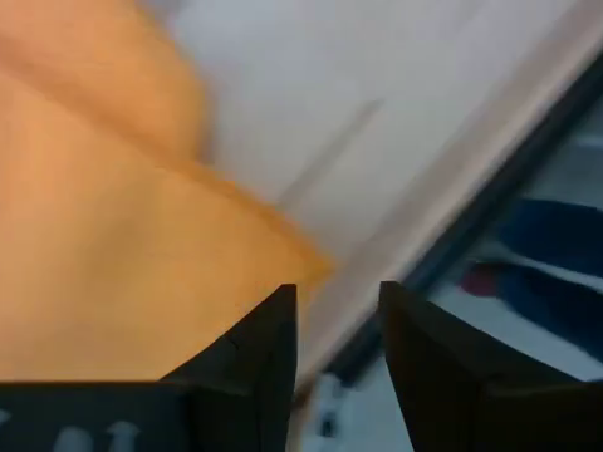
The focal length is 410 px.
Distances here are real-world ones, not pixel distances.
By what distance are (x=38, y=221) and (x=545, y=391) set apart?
150 millimetres

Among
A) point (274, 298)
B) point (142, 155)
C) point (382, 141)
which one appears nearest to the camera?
point (274, 298)

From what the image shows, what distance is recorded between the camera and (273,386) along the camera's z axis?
6.7cm

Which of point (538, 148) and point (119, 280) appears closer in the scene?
point (119, 280)

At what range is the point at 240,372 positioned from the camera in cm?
6.0

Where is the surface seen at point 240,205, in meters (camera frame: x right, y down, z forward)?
(-0.022, -0.008, 0.149)

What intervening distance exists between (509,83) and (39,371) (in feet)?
0.722

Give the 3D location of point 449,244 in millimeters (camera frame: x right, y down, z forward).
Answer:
(66, 8, 182)

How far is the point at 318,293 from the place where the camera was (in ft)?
0.566

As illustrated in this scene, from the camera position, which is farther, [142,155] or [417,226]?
[417,226]

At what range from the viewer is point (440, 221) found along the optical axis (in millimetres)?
180

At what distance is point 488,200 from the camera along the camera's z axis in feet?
0.594

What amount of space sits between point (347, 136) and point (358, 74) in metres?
0.024

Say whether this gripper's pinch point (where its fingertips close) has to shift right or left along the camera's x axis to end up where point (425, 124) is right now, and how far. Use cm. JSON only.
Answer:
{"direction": "right", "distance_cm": 4.2}

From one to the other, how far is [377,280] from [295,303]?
9.5cm

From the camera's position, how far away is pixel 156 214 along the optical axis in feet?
0.470

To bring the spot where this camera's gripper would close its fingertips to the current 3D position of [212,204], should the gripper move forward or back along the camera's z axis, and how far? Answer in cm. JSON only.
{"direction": "forward", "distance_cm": 3.7}

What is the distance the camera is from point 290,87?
0.152 m

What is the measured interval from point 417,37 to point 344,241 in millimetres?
86

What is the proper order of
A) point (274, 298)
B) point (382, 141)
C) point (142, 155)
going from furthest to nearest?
point (382, 141), point (142, 155), point (274, 298)

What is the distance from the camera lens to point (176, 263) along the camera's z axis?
14.8 cm

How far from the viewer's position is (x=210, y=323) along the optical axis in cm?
15.6

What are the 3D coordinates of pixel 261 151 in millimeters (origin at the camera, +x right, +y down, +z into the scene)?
(-15, -28, 155)

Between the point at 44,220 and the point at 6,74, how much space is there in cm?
4.7

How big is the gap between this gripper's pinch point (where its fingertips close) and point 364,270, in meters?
0.071

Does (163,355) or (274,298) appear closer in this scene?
(274,298)

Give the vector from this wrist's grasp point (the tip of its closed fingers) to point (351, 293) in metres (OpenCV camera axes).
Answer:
(0.012, 0.009, 0.069)
